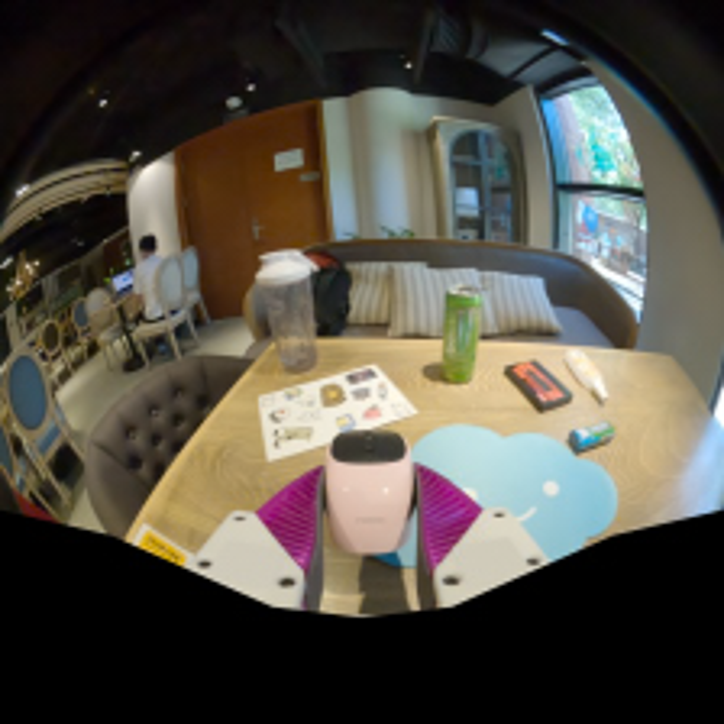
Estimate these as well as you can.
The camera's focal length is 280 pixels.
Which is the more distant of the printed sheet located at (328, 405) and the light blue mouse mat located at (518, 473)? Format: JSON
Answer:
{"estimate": "printed sheet"}
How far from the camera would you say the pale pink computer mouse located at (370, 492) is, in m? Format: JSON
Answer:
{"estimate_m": 0.119}
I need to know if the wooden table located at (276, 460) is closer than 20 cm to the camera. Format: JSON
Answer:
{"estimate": false}
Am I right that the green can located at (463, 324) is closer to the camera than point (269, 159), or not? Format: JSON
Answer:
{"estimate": true}
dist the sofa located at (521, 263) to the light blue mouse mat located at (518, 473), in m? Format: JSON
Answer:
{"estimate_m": 1.394}
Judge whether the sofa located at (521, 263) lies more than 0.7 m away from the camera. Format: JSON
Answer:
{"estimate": true}
